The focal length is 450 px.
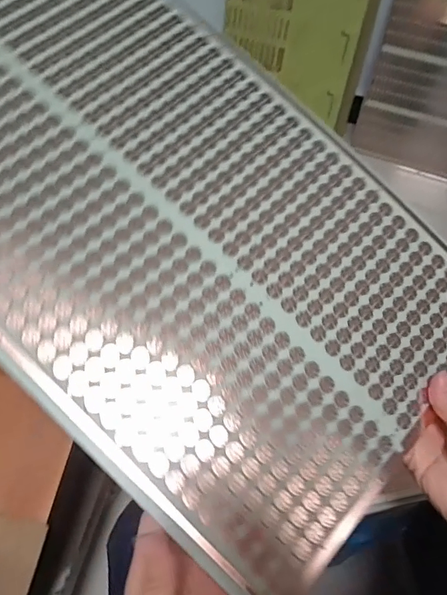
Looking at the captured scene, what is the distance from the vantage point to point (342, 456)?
0.292m

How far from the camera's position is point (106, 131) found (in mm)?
358

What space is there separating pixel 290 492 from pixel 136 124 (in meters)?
0.290

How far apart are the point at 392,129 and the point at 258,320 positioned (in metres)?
1.377

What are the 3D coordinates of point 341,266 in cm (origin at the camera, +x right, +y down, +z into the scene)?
(8.9, -2.1, 33.7)

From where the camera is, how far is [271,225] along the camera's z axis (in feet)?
1.125

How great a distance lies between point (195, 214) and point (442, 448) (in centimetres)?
24.9

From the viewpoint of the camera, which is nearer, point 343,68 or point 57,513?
point 57,513

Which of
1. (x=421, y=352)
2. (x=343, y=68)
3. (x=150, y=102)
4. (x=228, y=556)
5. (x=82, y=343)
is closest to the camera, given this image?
(x=228, y=556)

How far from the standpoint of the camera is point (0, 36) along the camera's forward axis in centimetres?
38.0

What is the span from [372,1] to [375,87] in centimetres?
20.9

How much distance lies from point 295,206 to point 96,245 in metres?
0.149

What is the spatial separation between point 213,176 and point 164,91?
82mm

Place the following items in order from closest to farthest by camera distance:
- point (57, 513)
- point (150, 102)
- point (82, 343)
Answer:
point (82, 343) < point (150, 102) < point (57, 513)

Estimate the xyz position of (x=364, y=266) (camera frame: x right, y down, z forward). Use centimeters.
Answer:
(10.7, -2.1, 34.1)

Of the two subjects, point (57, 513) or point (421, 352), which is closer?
point (421, 352)

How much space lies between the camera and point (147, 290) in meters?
0.315

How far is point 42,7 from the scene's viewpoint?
0.397 meters

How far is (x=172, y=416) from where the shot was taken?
0.284 meters

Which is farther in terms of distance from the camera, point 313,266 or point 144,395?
point 313,266

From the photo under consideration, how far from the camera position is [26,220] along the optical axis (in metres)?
0.326

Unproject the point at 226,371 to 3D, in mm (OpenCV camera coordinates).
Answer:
(3, 52, 301)

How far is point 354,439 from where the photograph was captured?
0.297 meters
